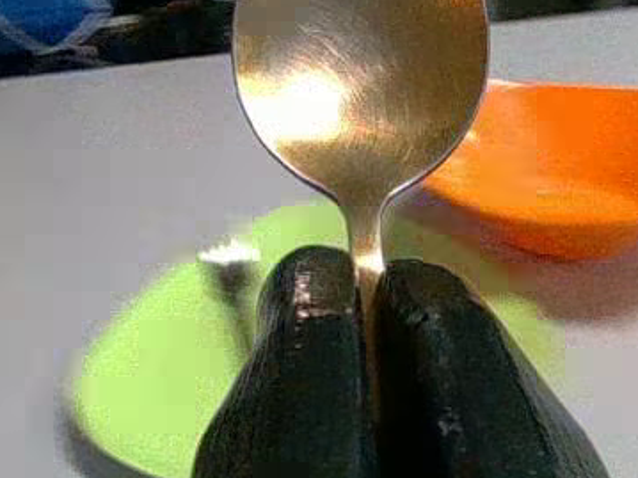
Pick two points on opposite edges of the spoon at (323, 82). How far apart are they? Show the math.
Actual size ≈ 4.0 cm
Edge pixels: (233, 46), (460, 138)
Size in the image = sqrt((460 - 233)^2 + (138 - 46)^2) = 245 px
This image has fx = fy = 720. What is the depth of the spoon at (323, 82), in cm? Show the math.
Depth = focal length * actual size / size in the image = 720 * 4.0 / 245 = 11.8 cm
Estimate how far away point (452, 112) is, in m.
0.12
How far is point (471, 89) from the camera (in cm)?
11.7
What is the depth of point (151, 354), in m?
0.35
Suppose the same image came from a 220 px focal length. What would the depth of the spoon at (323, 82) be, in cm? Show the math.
Depth = focal length * actual size / size in the image = 220 * 4.0 / 245 = 3.6 cm
